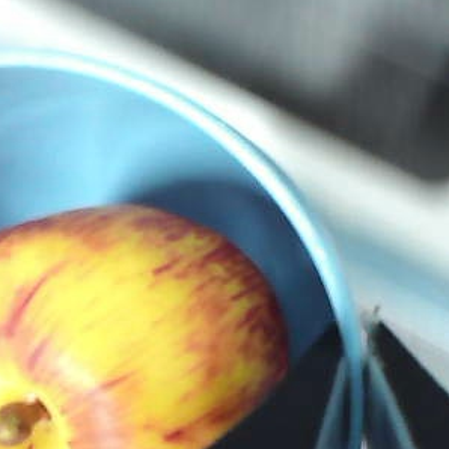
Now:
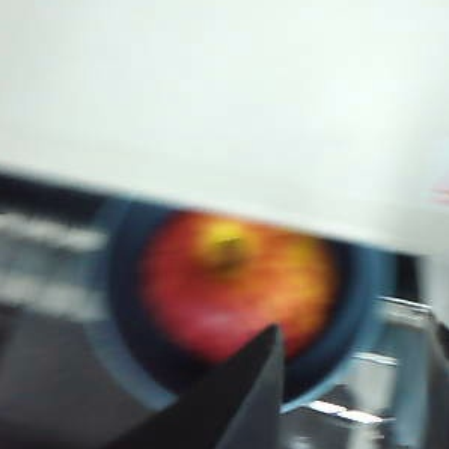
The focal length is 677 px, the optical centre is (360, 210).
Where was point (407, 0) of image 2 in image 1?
out of view
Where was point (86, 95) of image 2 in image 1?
out of view
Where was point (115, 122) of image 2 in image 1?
out of view
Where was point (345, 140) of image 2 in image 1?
out of view
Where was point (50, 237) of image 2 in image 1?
out of view
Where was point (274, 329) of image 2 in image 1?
on the gripper
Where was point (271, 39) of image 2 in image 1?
out of view
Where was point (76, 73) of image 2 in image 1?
out of view
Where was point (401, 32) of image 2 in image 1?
out of view
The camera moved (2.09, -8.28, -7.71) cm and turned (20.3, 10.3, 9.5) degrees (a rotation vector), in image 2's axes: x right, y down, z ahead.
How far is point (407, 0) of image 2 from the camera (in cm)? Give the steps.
Match in image 1: out of view, so can't triangulate
Estimated depth ≈ 21.1 cm
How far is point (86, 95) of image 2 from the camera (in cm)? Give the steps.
Match in image 1: out of view, so can't triangulate
Estimated depth ≈ 21.2 cm
